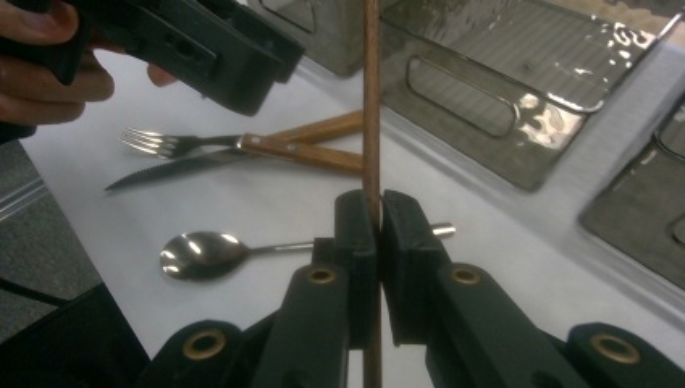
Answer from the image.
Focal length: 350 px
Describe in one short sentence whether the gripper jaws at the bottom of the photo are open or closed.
The gripper jaws are closed around a thin brown stick.
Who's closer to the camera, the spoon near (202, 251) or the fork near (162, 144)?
Of the spoon near (202, 251) and the fork near (162, 144), the shallower in depth is the spoon.
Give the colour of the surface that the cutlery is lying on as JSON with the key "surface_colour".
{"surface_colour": "white"}
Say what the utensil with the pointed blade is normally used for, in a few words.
Cutting food
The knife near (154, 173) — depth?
The camera is separated from the knife near (154, 173) by 10.5 inches.
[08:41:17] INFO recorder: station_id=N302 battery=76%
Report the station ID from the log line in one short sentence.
The station ID is N302.
